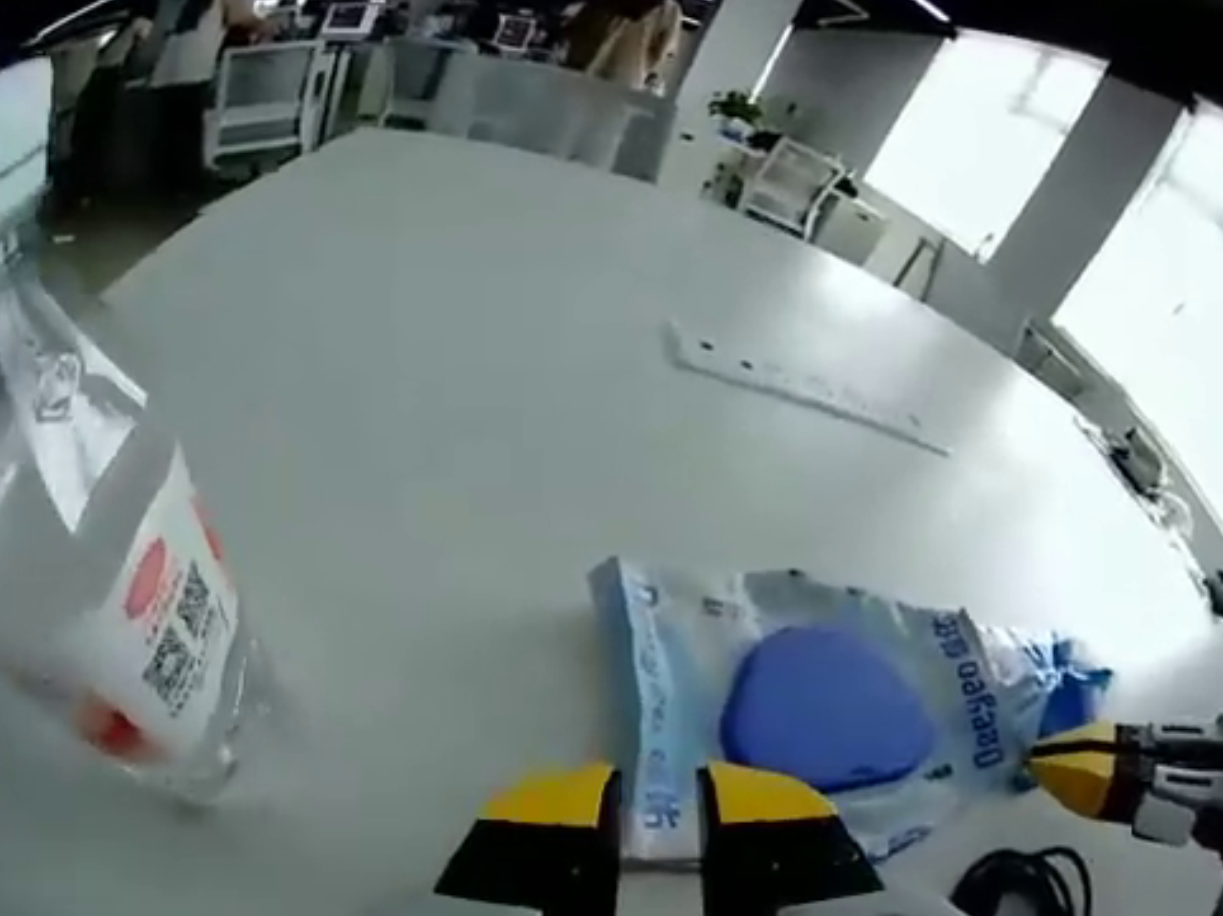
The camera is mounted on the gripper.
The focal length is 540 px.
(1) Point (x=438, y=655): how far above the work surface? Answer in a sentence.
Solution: Relative to the work surface, the height of point (x=438, y=655) is 0.0 centimeters.
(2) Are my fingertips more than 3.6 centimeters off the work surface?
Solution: Yes
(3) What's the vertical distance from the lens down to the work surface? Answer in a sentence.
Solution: The lens's height over the work surface is 17.0 centimeters.
